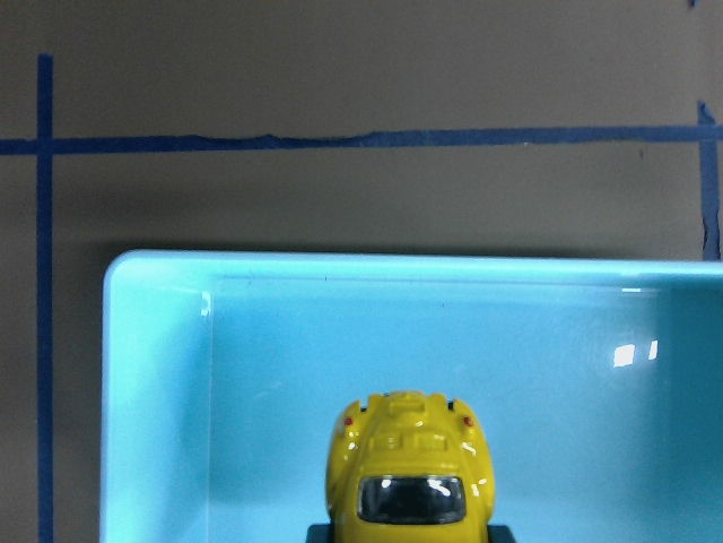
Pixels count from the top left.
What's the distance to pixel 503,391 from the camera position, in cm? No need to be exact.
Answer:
Around 30 cm
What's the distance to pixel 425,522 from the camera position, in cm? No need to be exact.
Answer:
Around 13 cm
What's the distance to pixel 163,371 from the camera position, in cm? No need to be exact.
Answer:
Around 27 cm
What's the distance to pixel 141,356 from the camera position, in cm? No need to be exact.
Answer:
Around 25 cm
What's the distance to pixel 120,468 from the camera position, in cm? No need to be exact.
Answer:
Around 23 cm
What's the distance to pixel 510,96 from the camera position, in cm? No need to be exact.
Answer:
Around 31 cm
